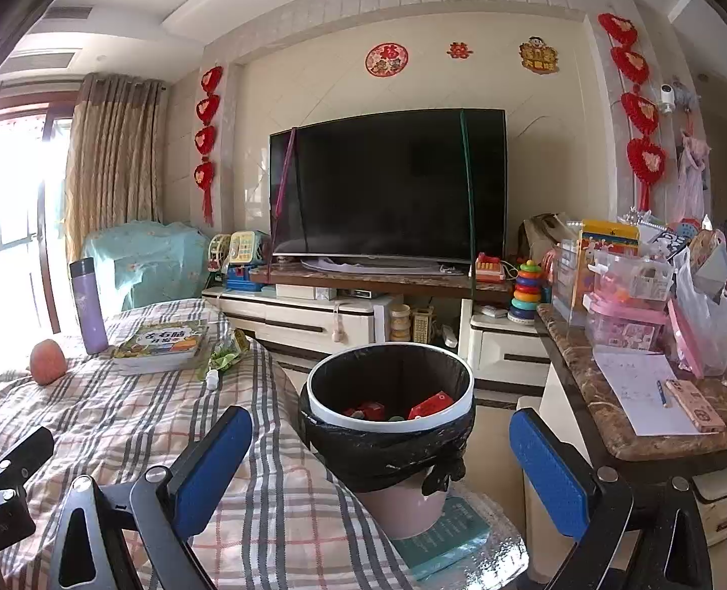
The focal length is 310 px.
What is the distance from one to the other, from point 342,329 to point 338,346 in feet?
0.28

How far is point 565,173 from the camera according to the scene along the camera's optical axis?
115.9 centimetres

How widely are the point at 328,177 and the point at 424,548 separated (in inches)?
58.36

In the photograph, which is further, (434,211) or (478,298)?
(434,211)

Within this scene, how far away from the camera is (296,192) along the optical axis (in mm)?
1530

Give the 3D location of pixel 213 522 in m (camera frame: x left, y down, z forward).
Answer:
(0.120, 0.172, 0.170)

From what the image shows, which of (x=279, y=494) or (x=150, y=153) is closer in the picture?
(x=279, y=494)

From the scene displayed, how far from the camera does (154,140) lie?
6.624 feet

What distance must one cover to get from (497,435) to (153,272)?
6.242 ft

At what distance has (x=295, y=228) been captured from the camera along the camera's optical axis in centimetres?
159.4

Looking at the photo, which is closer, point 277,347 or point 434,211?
point 434,211

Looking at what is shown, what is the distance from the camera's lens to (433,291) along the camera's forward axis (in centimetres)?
119.3

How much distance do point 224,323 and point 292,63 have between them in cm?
183.7

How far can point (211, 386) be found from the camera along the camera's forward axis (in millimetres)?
366

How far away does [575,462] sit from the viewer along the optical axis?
6.1 centimetres

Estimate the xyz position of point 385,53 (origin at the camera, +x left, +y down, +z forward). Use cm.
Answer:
(-10.0, -136.8, 134.5)

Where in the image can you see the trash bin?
(391, 417)

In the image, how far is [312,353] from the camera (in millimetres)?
1476
